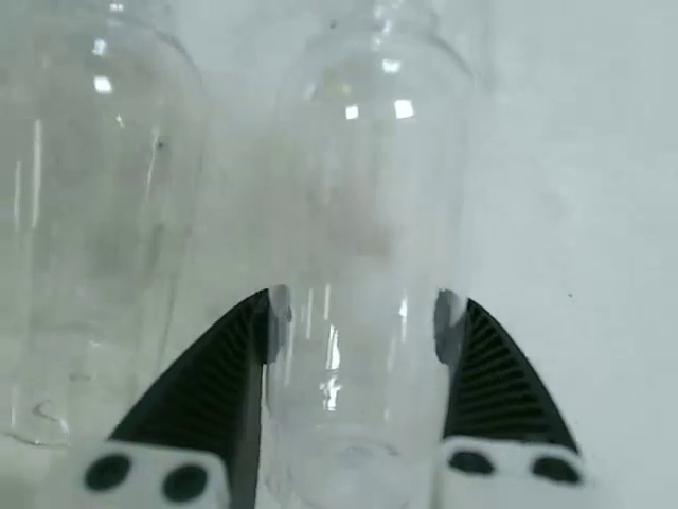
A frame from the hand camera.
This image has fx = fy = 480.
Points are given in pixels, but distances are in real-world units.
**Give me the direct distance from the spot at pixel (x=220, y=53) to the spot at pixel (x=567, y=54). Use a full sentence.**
The Euclidean distance from the spot at pixel (x=220, y=53) to the spot at pixel (x=567, y=54) measures 96 mm.

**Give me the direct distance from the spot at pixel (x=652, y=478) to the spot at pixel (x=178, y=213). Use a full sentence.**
The Euclidean distance from the spot at pixel (x=652, y=478) to the spot at pixel (x=178, y=213) measures 203 mm.

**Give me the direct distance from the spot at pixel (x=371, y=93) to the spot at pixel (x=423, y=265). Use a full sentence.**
The Euclidean distance from the spot at pixel (x=371, y=93) to the spot at pixel (x=423, y=265) measures 54 mm.

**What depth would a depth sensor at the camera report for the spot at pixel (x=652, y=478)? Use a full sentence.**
From the look of it, the spot at pixel (x=652, y=478) is 187 mm from the camera.

